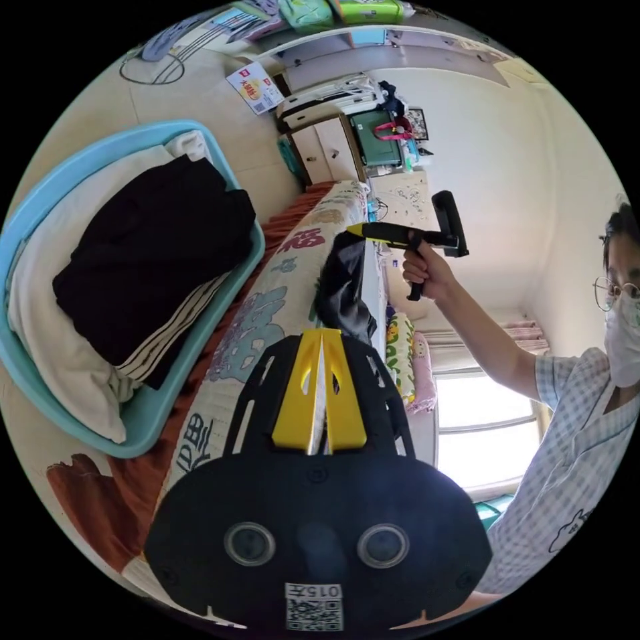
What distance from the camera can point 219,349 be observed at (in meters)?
0.258

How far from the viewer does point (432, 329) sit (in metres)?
2.293

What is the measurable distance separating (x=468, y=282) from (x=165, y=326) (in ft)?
9.315

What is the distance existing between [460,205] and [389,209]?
811 millimetres

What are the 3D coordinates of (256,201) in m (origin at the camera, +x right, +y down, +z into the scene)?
(-0.318, -0.599, 0.809)

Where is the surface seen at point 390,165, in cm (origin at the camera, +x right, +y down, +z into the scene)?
(58.9, -131.3, 120.3)

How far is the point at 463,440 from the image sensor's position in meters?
1.488

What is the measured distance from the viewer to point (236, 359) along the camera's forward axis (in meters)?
0.215

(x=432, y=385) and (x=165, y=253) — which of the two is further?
(x=432, y=385)

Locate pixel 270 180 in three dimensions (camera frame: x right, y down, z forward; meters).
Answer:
(-0.289, -0.820, 0.907)

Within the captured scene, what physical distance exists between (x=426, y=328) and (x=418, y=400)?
47.15 inches

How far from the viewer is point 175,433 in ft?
0.571

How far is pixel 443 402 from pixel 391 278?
168.6cm

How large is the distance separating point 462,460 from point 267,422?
2.546 metres

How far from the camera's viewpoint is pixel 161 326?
22.7 centimetres

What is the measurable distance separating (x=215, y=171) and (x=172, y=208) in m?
0.169

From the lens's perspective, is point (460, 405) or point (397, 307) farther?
point (397, 307)

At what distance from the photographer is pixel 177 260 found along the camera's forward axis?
21.8 cm

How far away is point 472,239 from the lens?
1.601 metres

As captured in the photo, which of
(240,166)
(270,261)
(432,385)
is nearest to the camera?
(270,261)

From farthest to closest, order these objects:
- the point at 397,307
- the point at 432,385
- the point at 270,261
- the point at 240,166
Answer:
the point at 397,307
the point at 432,385
the point at 240,166
the point at 270,261

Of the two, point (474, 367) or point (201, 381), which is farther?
point (474, 367)

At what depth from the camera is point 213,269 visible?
0.997ft
